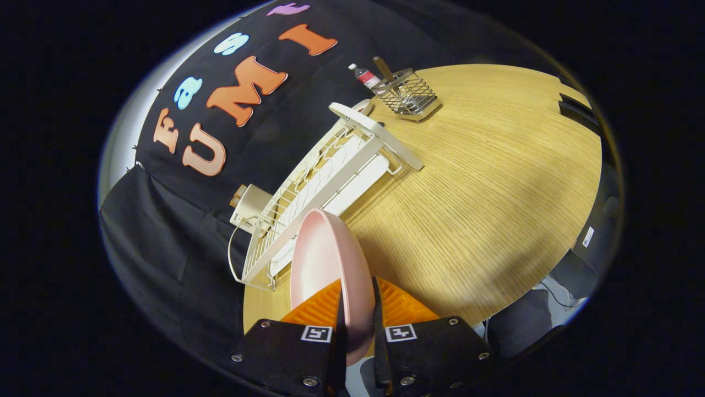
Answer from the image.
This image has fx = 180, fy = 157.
the point at (344,96) vs the point at (385,286) closest	the point at (385,286)
closer to camera (the point at (473,197) vs the point at (493,259))	the point at (493,259)
the point at (407,203) range from camera	20 centimeters
the point at (402,100) camera depth	24 centimeters
camera-to-point at (468,241) distance	12 centimeters
point-to-point distance the point at (493,259)–the point at (385,286)	8 centimeters
